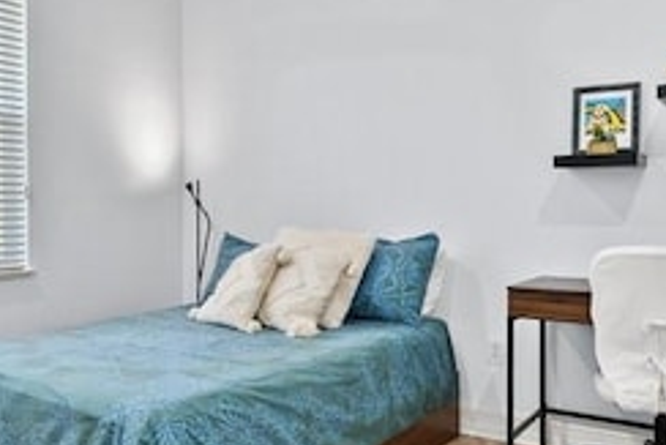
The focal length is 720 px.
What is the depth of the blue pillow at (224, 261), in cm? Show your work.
Endpoints: (256, 241), (198, 301)
Physical span ≈ 45.6 cm
Span in pixels = √((256 - 198)² + (301 - 241)²) = 83 px
Distance from the camera = focal length · physical span / span in pixels = 720 · 45.6 / 83 = 395.6 cm
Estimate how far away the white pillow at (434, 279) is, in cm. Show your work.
Endpoints: (444, 250), (430, 316)
Physical span ≈ 32.5 cm
Span in pixels = √((444 - 430)² + (316 - 250)²) = 67 px
Distance from the camera = focal length · physical span / span in pixels = 720 · 32.5 / 67 = 349.3 cm
